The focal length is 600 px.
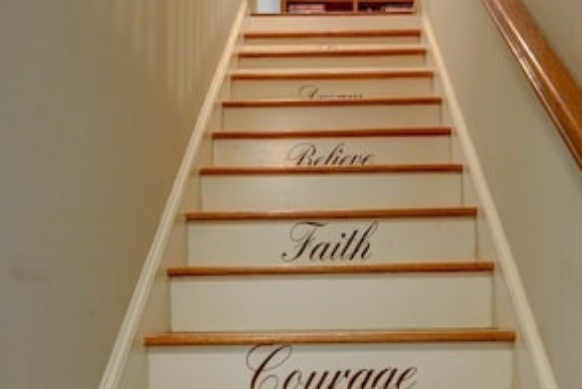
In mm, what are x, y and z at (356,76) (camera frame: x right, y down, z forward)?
(295, -499, 2690)

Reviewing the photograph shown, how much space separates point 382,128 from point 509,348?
1.19 m

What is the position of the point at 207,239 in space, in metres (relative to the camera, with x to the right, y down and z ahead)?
(-0.25, 0.14, 1.82)

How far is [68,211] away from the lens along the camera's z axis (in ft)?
3.58

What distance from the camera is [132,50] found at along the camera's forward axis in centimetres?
150

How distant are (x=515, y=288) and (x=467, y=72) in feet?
3.02

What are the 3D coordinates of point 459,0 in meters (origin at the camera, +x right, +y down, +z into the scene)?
(0.62, -0.68, 2.23)

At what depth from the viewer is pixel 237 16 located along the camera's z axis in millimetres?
3255

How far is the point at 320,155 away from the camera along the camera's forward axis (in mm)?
2206

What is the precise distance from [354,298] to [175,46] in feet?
3.13

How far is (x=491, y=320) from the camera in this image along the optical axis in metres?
1.50

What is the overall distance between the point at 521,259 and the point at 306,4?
4.53 metres

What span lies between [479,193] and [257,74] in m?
1.36

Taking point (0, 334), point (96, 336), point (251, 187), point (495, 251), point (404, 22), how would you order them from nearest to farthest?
point (0, 334) < point (96, 336) < point (495, 251) < point (251, 187) < point (404, 22)

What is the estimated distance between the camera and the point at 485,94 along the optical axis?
1.74m

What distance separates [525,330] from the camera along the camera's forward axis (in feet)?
4.09

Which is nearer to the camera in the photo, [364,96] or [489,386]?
[489,386]

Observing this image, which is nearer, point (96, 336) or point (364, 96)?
point (96, 336)

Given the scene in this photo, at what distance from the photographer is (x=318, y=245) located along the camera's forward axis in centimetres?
177

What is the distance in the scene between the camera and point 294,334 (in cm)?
138

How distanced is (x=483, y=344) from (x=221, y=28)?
76.5 inches

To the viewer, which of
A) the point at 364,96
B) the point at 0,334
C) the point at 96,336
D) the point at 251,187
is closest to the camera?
the point at 0,334

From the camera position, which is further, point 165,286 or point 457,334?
point 165,286
